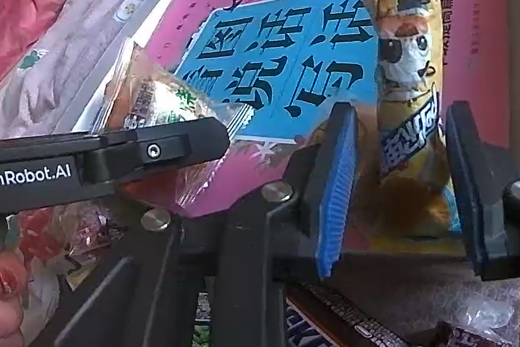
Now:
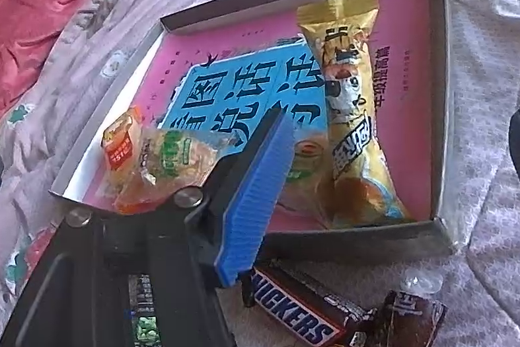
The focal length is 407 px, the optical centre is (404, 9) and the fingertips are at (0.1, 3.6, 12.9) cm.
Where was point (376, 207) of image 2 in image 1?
[437, 218]
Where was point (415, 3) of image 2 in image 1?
out of view
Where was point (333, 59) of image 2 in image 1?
[393, 9]
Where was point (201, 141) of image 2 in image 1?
[213, 100]
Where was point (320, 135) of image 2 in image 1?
[363, 109]
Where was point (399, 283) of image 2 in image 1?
[453, 310]
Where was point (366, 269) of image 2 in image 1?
[409, 286]
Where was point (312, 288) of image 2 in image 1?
[339, 312]
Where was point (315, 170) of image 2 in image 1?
[358, 158]
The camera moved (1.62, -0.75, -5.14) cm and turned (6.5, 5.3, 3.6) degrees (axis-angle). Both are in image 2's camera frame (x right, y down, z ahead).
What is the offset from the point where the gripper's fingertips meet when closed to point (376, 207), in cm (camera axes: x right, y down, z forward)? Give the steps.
Same point in image 1: (437, 218)
Lens distortion: large, but it mostly cancels out here
Corrected for the turn = (437, 218) rotated by (-6.5, -5.3, -3.6) degrees = (416, 277)
Disparity in y = 277 - 207 = 70 px
Pixels from centre = 277 - 9 = 268 px
Depth = (focal length * move down - pixels from centre * move ahead) / disparity = (407 * (-0.75) - 268 * (-5.14)) / 70 = (-305.25 - (-1377.52)) / 70 = 1072.27 / 70 = 15.3 cm
Right of the camera: about -1.1 cm
Down from the camera: about 8.1 cm
From the fingertips = (right, down, depth) - fingertips = (-1.1, 8.1, 15.3) - (0.1, 3.6, 12.9) = (-1.2, 4.5, 2.4) cm
Between the fingers? no
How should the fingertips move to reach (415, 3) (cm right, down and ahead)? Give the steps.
Same point in image 1: out of view, so can't triangulate
Depth: about 29.2 cm
Right of the camera = (x - centre x) * depth / focal length = (415 - 404) * 29.2 / 407 = 0.8 cm
Down from the camera = (y - centre y) * depth / focal length = (3 - 9) * 29.2 / 407 = -0.4 cm
From the fingertips = (right, down, depth) - fingertips = (0.8, -0.4, 29.2) - (0.1, 3.6, 12.9) = (0.7, -4.0, 16.3) cm
Between the fingers? no
